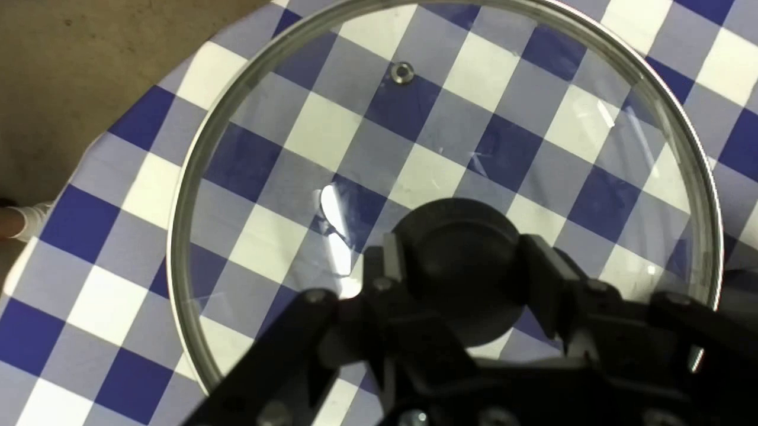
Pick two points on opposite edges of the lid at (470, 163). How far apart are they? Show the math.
True size ≈ 23.7 cm
Edges: (173, 211), (691, 128)
Size in the image = √((691 - 173)² + (211 - 128)²) = 525 px
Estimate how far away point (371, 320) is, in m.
0.12
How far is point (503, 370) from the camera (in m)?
0.09
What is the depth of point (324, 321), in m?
0.11
